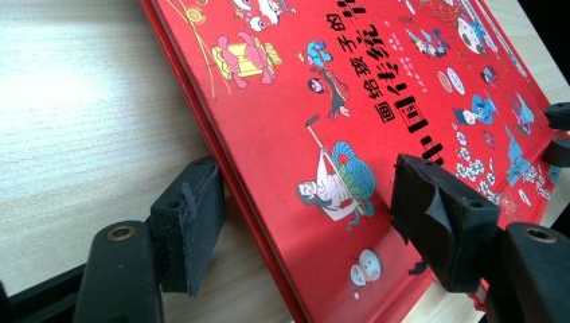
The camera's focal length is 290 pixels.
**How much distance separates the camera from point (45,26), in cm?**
11.0cm.

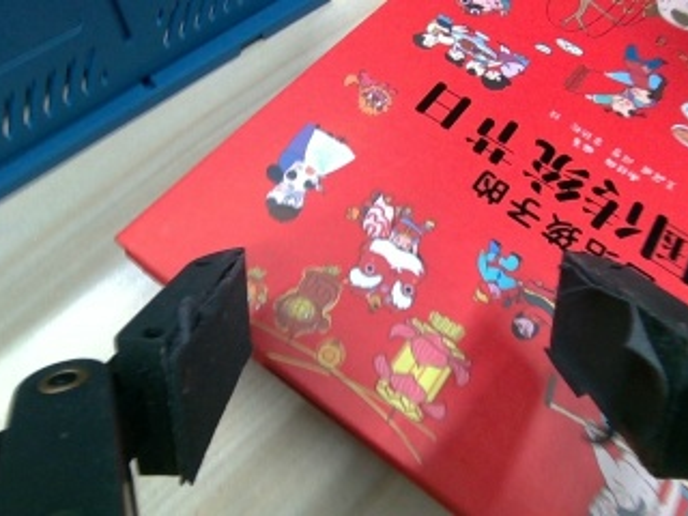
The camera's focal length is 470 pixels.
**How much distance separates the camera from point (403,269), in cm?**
11.6cm.

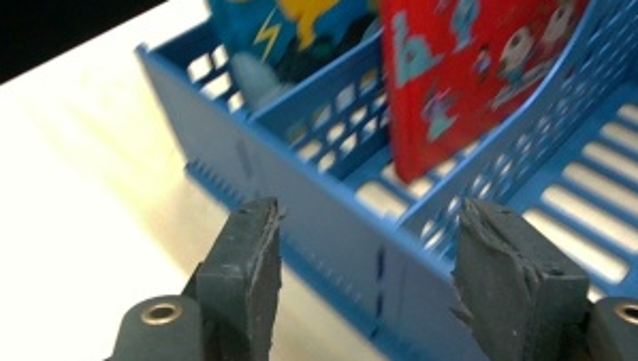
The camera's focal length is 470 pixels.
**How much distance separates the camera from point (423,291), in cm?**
15.8cm.

